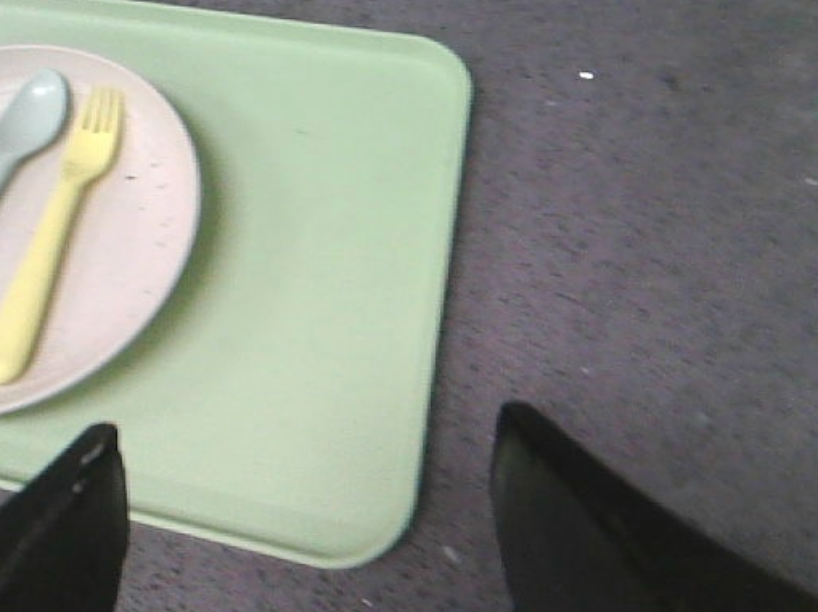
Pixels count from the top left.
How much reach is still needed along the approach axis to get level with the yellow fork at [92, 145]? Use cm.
approximately 31 cm

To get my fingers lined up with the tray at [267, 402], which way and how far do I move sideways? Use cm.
left: 2 cm

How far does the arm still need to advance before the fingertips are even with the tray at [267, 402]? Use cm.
approximately 20 cm

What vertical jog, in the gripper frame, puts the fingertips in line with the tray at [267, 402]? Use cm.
down: 11 cm

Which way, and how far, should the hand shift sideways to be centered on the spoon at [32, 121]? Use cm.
left: 14 cm

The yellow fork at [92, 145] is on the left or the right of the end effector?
left

